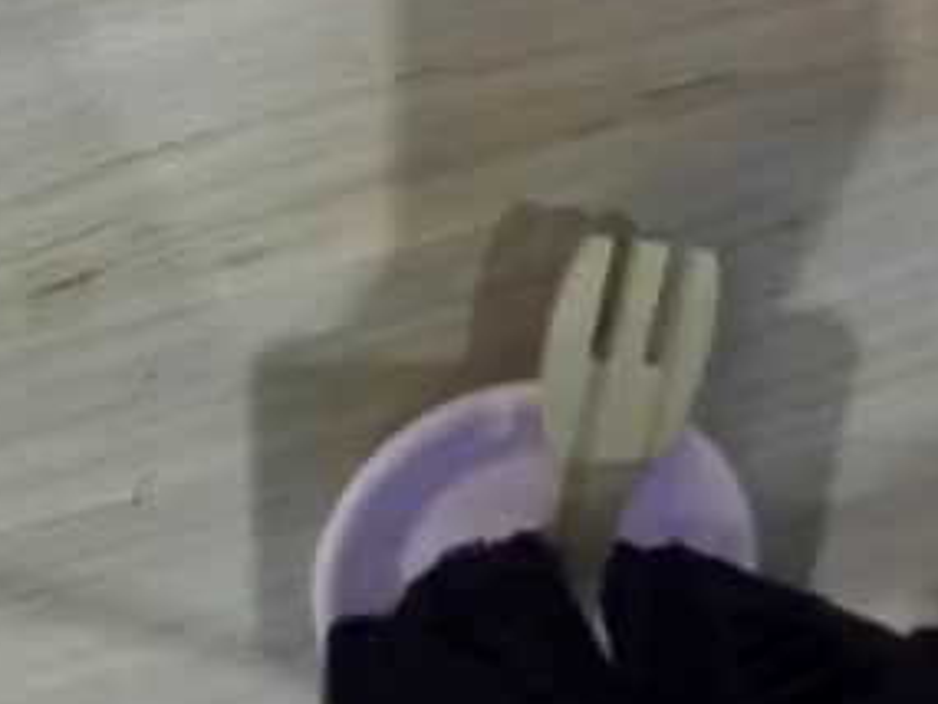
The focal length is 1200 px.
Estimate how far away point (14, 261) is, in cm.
19.4
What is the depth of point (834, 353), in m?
0.211
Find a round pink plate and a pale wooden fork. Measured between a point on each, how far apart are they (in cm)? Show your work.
Round pink plate: at (452, 488), depth ~ 21.1 cm
Pale wooden fork: at (633, 317), depth ~ 19.3 cm
Gap across the image ~ 3.9 cm
Depth gap = 21.1 - 19.3 = 1.8 cm
Distance = sqrt(gap across the image**2 + depth gap**2) = sqrt(3.9**2 + 1.8**2) = 4.3 cm
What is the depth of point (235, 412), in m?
0.208
